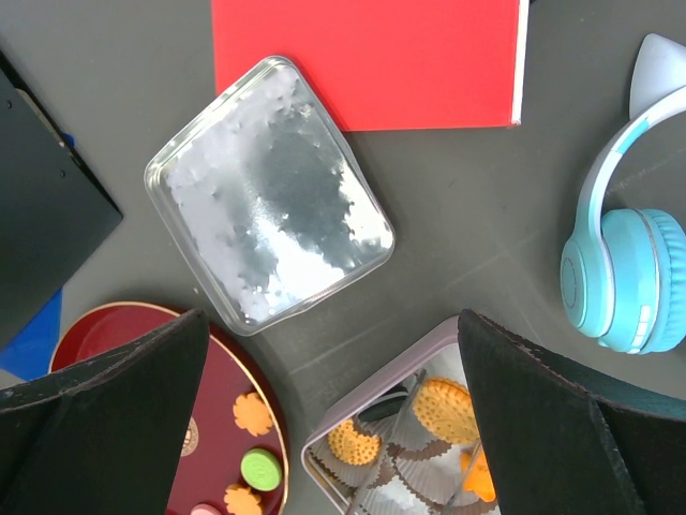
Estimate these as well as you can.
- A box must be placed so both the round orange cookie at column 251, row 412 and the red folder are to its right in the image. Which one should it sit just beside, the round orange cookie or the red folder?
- The round orange cookie.
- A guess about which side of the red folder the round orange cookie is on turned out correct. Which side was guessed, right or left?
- Left.
